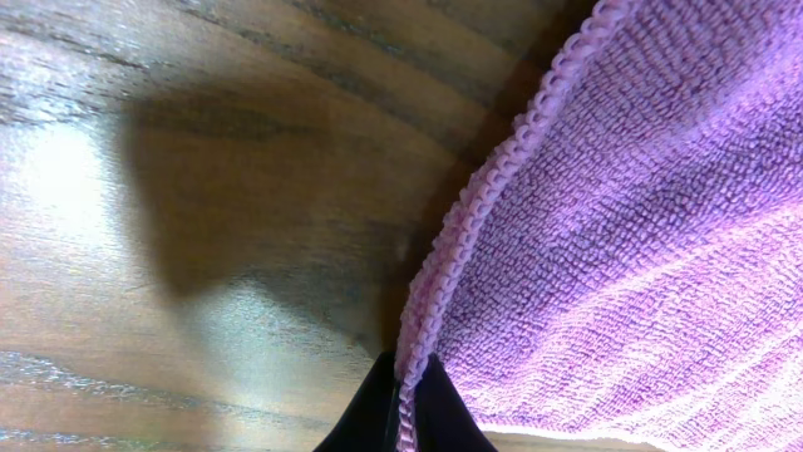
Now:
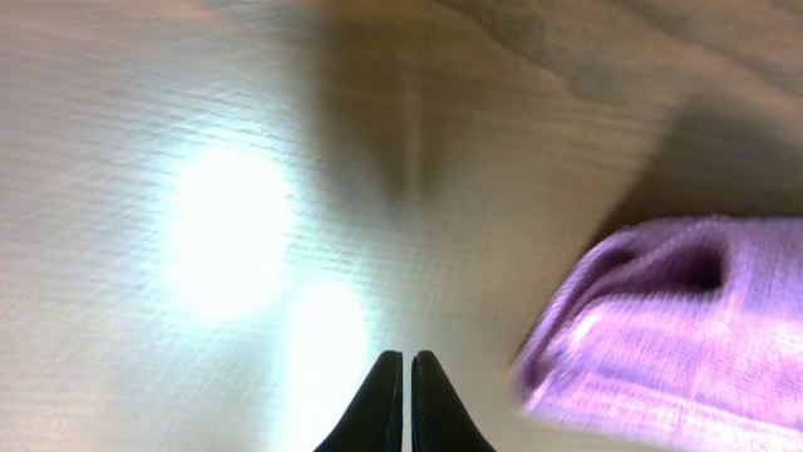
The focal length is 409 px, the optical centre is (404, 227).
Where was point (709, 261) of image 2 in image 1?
moved
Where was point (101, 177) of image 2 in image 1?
out of view
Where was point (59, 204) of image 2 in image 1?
out of view
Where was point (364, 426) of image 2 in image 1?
on the gripper
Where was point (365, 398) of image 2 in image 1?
on the gripper
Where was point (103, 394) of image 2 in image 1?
out of view
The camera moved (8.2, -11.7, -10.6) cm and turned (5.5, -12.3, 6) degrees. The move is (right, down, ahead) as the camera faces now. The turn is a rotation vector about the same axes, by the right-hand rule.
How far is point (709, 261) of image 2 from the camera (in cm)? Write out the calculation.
Match in image 1: it moved, so can't triangulate
Estimated depth ≈ 12.2 cm
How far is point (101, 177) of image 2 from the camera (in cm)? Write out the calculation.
Match in image 1: out of view, so can't triangulate
Estimated depth ≈ 11.1 cm
